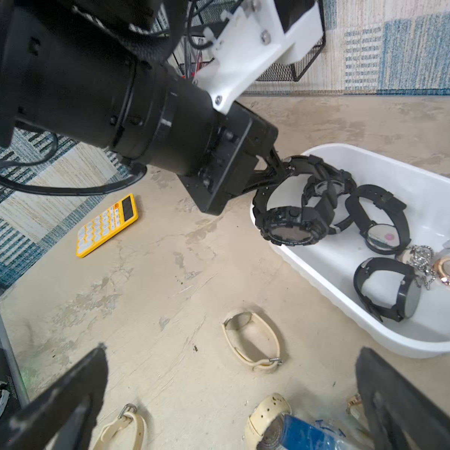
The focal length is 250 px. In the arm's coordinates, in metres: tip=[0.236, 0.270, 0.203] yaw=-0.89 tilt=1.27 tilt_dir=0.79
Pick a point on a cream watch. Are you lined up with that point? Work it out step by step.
Cream watch: at (266, 420)
Going straight down, the gripper lands at: (292, 426)
Offset right in the picture: about -0.024 m
Offset up in the picture: about 0.007 m
Picture right, in the arm's axes = (cos(yaw), sin(yaw)) = (cos(-0.89), sin(-0.89)) = (0.629, -0.777)
Picture up, in the arm's axes = (-sin(yaw), cos(yaw)) = (0.777, 0.629)
Move = offset right * picture right + offset up * picture up = -0.024 * (0.629, -0.777) + 0.007 * (0.777, 0.629) = (-0.010, 0.023) m
Target = tip + move = (0.236, 0.270) + (-0.010, 0.023) = (0.226, 0.293) m
Distance to move = sqrt((-0.010)^2 + 0.023^2) = 0.025 m
Lined up (within 0.02 m)? 0.025 >= 0.02, so no
